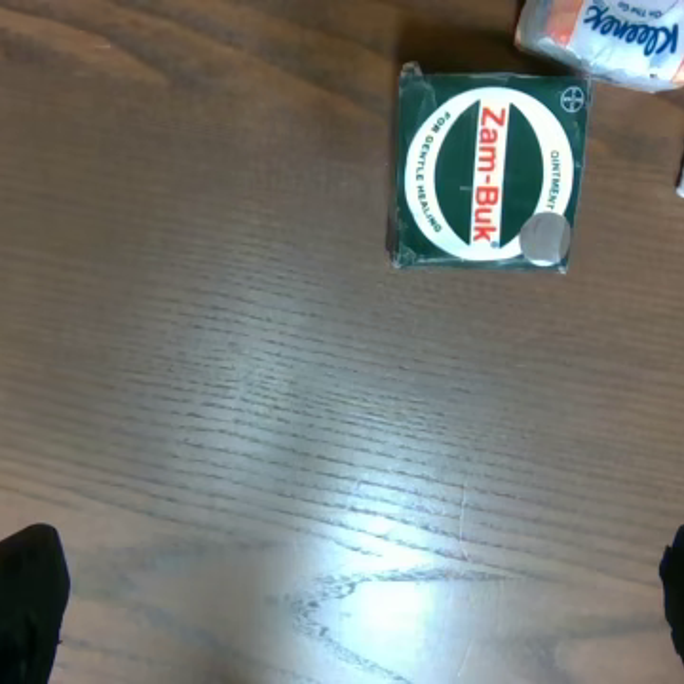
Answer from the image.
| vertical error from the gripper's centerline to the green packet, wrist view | Up: 40 mm. |
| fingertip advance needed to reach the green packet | 136 mm. |
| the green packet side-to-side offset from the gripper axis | Right: 43 mm. |
